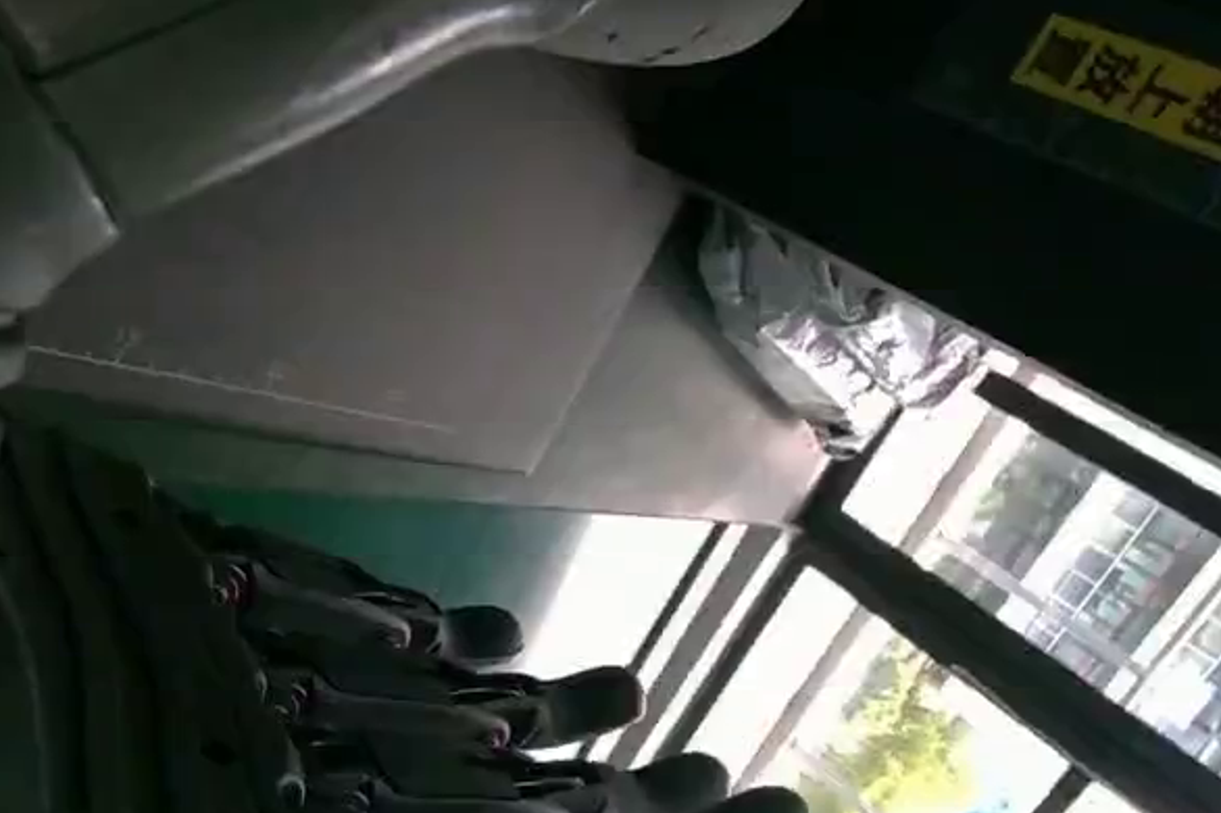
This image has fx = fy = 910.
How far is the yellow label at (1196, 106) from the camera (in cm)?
24.6
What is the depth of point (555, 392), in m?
0.403
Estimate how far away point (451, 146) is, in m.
0.285
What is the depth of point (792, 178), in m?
0.311
